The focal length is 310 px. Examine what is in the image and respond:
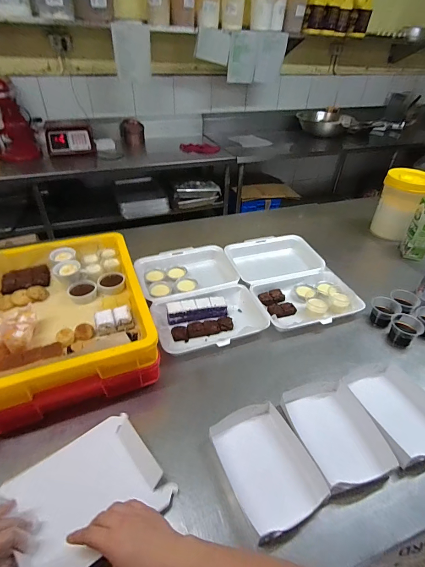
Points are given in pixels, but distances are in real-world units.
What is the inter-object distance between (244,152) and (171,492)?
81.67 inches

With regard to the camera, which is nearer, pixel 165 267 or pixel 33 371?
pixel 33 371

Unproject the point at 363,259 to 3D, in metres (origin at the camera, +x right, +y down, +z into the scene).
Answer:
(0.569, -0.090, 1.163)

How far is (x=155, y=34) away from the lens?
188.6cm

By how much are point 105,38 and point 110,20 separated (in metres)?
0.152

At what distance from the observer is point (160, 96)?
233.7 cm

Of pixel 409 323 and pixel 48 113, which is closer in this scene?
pixel 409 323

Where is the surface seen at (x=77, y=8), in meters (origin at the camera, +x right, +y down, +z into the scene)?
(-0.812, -1.656, 1.862)

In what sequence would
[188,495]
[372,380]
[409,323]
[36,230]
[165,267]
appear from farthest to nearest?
[36,230]
[165,267]
[409,323]
[372,380]
[188,495]

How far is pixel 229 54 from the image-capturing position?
2.086m

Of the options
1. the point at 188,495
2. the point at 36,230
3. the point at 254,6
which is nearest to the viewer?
the point at 188,495

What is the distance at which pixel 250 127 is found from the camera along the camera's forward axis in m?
2.661

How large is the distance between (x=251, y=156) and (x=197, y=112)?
70.2 cm

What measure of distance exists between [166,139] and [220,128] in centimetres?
50.8

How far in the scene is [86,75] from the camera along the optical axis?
6.953 ft

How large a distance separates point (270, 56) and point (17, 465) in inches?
103.28

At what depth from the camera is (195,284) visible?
3.034 ft

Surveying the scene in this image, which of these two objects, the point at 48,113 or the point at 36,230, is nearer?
the point at 36,230

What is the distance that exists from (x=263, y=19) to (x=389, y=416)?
2.563m

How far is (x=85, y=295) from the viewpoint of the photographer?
0.772 meters

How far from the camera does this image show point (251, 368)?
73.0 centimetres

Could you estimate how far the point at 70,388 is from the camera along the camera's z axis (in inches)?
22.78

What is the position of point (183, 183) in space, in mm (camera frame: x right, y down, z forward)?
(-207, -712, 2201)
